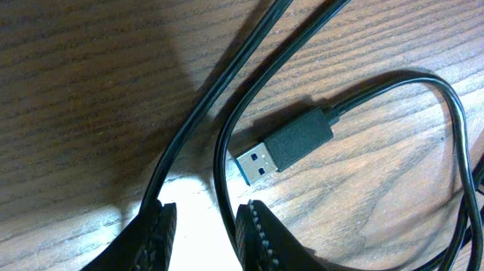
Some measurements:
[request] What's the remaining forward stroke to the USB plug at pixel (288, 146) (m)?
[reply] 0.023 m
[request] The USB plug at pixel (288, 146) — how much sideways and how much up or down to line up (m)?
[reply] right 0.032 m, up 0.013 m
